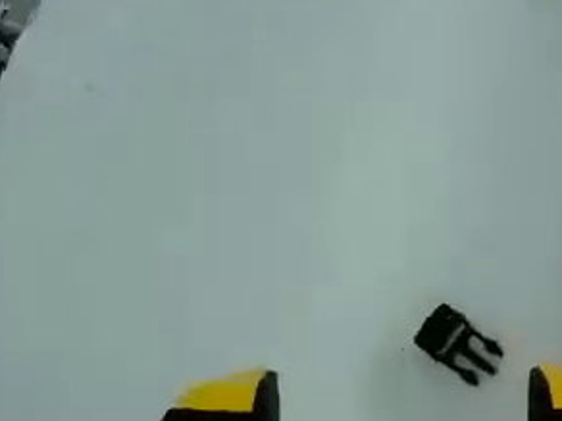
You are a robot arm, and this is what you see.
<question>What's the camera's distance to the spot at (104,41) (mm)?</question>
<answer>375 millimetres</answer>
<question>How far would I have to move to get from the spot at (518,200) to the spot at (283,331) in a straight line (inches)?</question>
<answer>4.5 inches</answer>
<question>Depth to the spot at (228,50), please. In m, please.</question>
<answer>0.251 metres</answer>
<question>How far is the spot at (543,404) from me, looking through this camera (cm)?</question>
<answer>7.5 centimetres</answer>
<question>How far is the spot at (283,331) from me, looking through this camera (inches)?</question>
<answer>7.0 inches</answer>
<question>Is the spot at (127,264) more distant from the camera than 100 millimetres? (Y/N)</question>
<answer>Y</answer>
